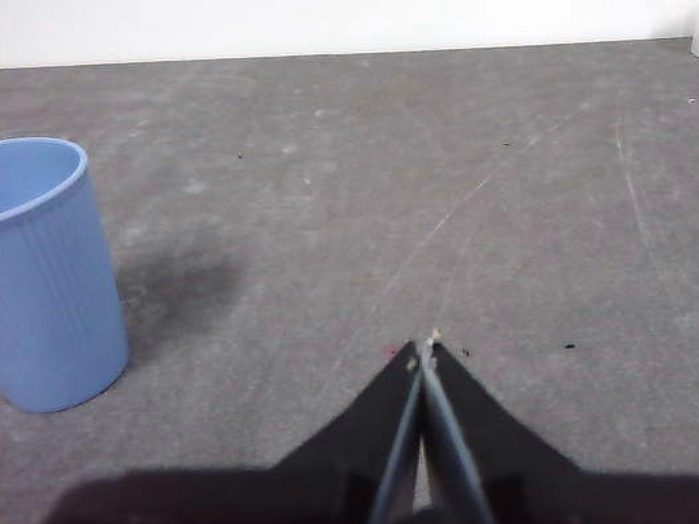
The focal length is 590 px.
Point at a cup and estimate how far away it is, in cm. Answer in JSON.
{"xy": [60, 349], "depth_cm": 25.8}
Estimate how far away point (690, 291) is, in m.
0.331
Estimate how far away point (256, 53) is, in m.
0.725
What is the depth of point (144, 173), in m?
0.475
